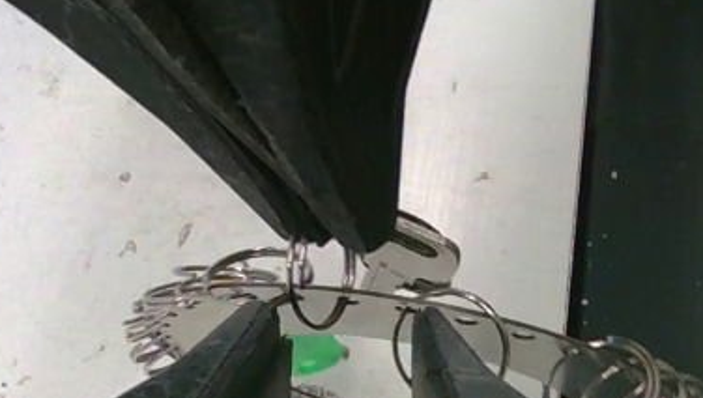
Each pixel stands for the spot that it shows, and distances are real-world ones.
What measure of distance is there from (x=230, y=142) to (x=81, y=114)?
288 millimetres

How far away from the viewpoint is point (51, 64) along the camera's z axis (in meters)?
0.408

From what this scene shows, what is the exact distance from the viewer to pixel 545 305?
11.55 inches

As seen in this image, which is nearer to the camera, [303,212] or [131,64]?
[131,64]

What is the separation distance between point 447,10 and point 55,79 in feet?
0.637

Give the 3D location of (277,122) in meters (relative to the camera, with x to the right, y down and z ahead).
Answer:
(-0.010, -0.010, 0.110)

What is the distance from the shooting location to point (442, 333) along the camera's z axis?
0.405 feet

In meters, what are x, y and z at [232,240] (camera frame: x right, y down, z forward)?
(-0.048, 0.017, 0.332)

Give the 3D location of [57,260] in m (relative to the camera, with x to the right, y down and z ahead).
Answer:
(-0.123, 0.026, 0.342)

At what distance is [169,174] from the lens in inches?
14.06

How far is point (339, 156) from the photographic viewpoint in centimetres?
11.7

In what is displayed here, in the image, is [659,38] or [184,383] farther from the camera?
[659,38]

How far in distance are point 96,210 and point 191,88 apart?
0.264m

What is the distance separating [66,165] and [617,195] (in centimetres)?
24.0

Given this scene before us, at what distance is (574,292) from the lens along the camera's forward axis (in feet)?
0.968

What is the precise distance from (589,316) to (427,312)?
0.559ft

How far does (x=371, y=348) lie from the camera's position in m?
0.296

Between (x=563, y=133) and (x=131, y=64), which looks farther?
(x=563, y=133)

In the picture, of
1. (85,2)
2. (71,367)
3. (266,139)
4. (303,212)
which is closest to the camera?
(85,2)

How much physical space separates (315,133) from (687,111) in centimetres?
26.2

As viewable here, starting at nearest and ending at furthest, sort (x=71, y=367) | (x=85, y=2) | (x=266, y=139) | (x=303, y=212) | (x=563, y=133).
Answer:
1. (x=85, y=2)
2. (x=266, y=139)
3. (x=303, y=212)
4. (x=71, y=367)
5. (x=563, y=133)

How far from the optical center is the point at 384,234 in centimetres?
14.0

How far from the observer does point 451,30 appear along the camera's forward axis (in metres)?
0.376
